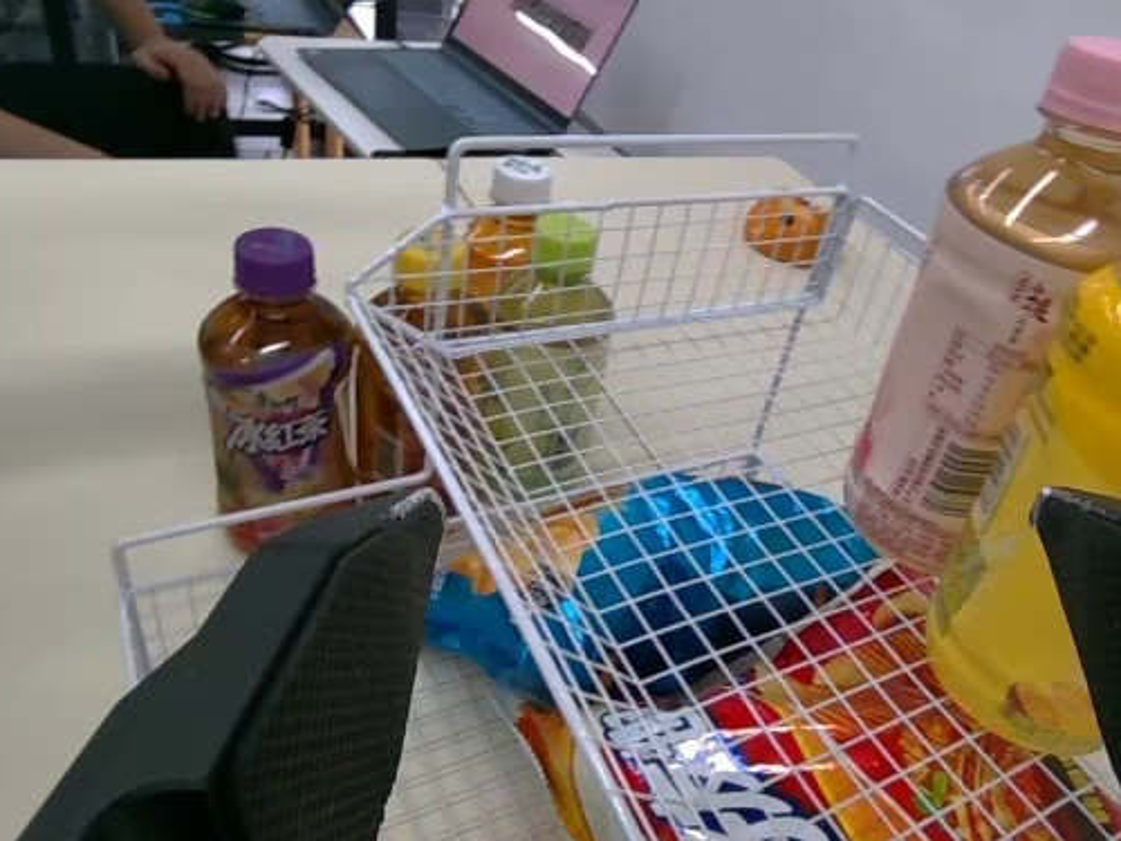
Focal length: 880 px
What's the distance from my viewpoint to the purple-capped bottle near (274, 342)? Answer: Maybe 337 mm.
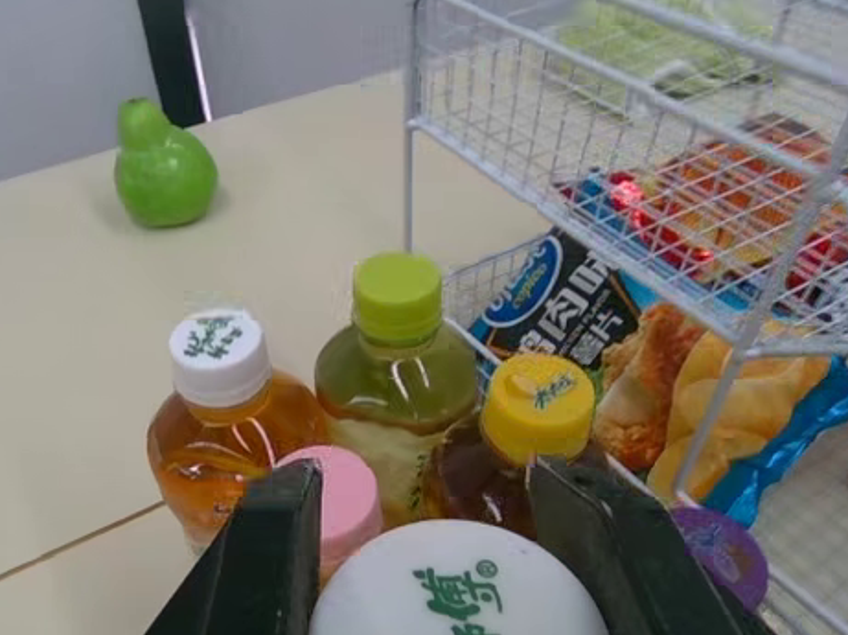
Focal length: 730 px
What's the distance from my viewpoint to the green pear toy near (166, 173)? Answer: Maybe 515 mm.
